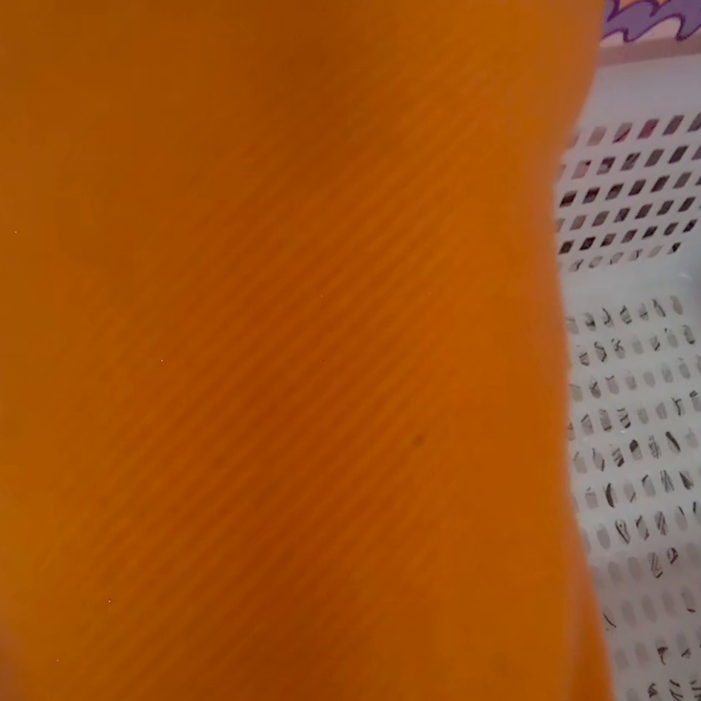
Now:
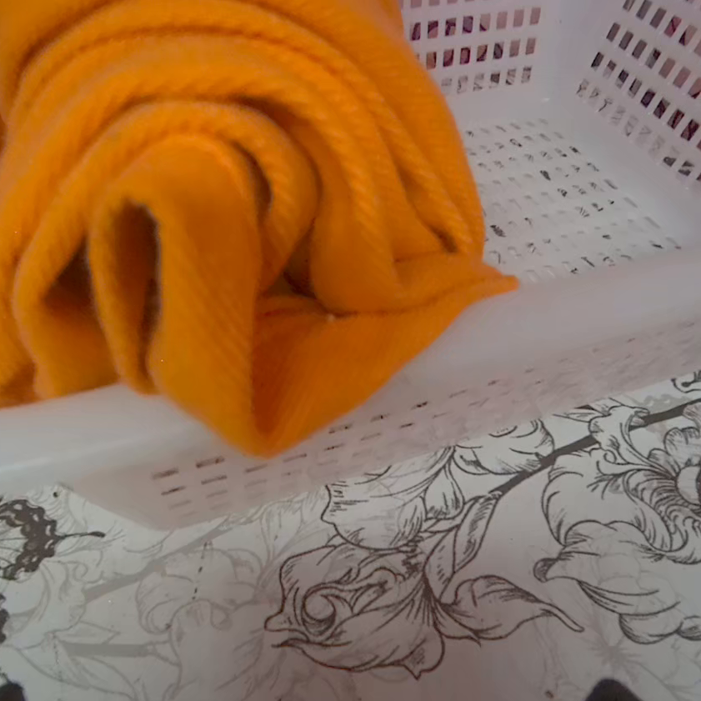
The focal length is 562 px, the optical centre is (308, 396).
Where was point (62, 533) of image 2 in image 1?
out of view
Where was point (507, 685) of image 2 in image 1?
out of view
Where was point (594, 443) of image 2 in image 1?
out of view
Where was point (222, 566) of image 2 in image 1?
out of view
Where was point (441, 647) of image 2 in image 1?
out of view
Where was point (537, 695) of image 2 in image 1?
out of view
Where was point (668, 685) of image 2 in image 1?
out of view
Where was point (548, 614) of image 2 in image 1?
out of view
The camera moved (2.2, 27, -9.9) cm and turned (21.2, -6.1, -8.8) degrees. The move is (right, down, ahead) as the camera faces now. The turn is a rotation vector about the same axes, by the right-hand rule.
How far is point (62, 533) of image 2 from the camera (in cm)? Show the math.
In image 1: out of view, so can't triangulate
Depth by eye ≈ 18.3 cm
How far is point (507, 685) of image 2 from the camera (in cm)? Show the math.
In image 1: out of view, so can't triangulate
Depth by eye ≈ 15.9 cm
